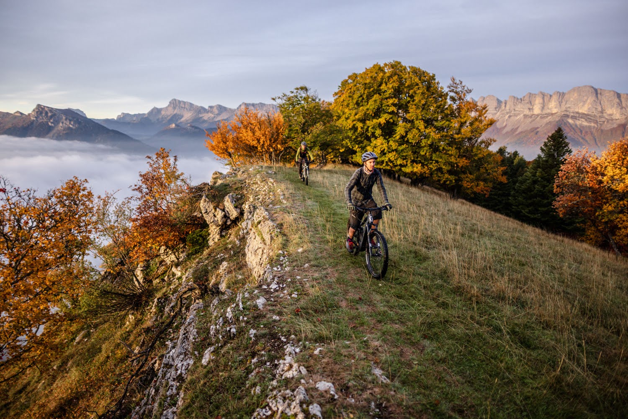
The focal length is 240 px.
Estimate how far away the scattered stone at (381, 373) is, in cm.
332.6
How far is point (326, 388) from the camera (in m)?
3.08
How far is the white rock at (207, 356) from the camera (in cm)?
429.3
